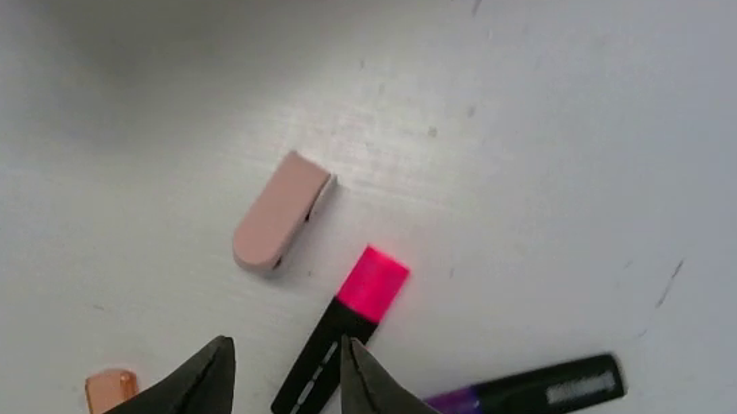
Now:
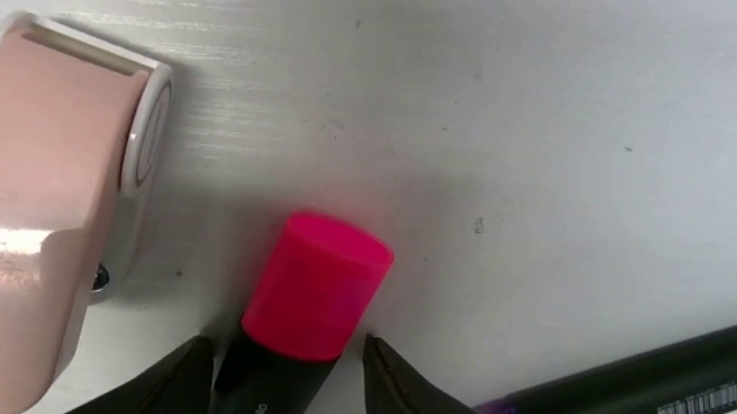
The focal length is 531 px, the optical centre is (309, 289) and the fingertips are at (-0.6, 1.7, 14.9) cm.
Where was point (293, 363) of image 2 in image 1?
[356, 316]
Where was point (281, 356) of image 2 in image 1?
[352, 311]
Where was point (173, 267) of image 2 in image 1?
[308, 270]
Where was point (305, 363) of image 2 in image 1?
[362, 317]
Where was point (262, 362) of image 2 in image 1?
[341, 314]
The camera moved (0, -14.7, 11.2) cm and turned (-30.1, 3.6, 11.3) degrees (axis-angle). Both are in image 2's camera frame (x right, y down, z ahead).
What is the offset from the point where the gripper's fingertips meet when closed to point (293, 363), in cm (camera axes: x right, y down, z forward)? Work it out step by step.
In image 1: (356, 316)
Lens distortion: small
Without the rotation = (356, 316) rotated by (30.1, -3.6, -11.3) degrees = (300, 11)
Shift in y = 11 - 363 = -352 px
Pixels from centre = 11 - 289 = -278 px
Depth = (focal length * move down - pixels from centre * move ahead) / shift = (531 * (-14.7) - (-278) * 11.2) / (-352) = (-7805.7 - (-3113.6)) / (-352) = -4692.1 / (-352) = 13.3 cm
Right of the camera = (x - centre x) * depth / focal length = (293 - 309) * 13.3 / 531 = -0.4 cm
Down from the camera = (y - centre y) * depth / focal length = (363 - 289) * 13.3 / 531 = 1.9 cm
From the fingertips = (right, down, depth) - fingertips = (-0.4, 1.9, 13.3) - (-0.6, 1.7, 14.9) = (0.2, 0.2, -1.6) cm
Would closing now pinch that exact spot? maybe
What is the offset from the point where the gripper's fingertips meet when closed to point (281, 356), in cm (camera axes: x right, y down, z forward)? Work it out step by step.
In image 1: (352, 311)
Lens distortion: small
Without the rotation = (352, 311) rotated by (30.1, -3.6, -11.3) degrees = (295, 5)
Shift in y = 5 - 356 = -351 px
Pixels from centre = 5 - 289 = -284 px
Depth = (focal length * move down - pixels from centre * move ahead) / shift = (531 * (-14.7) - (-284) * 11.2) / (-351) = (-7805.7 - (-3180.8)) / (-351) = -4624.9 / (-351) = 13.2 cm
Right of the camera = (x - centre x) * depth / focal length = (281 - 309) * 13.2 / 531 = -0.7 cm
Down from the camera = (y - centre y) * depth / focal length = (356 - 289) * 13.2 / 531 = 1.7 cm
From the fingertips = (right, down, depth) - fingertips = (-0.7, 1.7, 13.2) - (-0.6, 1.7, 14.9) = (-0.1, 0.0, -1.7) cm
Would closing now pinch that exact spot? maybe
